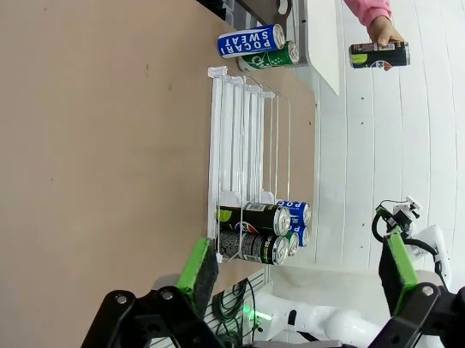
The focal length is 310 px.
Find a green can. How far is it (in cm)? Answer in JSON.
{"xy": [286, 56], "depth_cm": 62.8}
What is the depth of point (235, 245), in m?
0.57
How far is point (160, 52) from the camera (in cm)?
47.4
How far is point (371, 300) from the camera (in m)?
1.87
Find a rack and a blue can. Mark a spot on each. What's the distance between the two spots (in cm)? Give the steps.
Rack: at (241, 119), depth: about 69.8 cm
Blue can: at (300, 209), depth: about 68.6 cm
Offset in the image plane: about 24.3 cm
Depth offset = 69.8 - 68.6 = 1.2 cm
Straight-line distance = sqrt(offset in the image plane^2 + depth offset^2) = sqrt(24.3^2 + 1.2^2) = 24.3 cm
